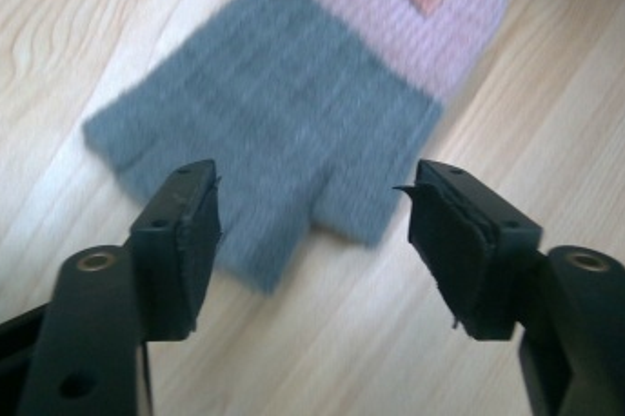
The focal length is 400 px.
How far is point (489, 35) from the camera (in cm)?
19.0
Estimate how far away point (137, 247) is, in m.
0.075
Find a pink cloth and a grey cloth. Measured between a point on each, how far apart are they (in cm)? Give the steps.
Pink cloth: at (429, 48), depth: about 18.5 cm
Grey cloth: at (273, 99), depth: about 16.9 cm
Offset in the image plane: about 7.8 cm
Depth offset = 18.5 - 16.9 = 1.6 cm
Distance = sqrt(offset in the image plane^2 + depth offset^2) = sqrt(7.8^2 + 1.6^2) = 8.0 cm
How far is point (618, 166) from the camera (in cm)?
18.7
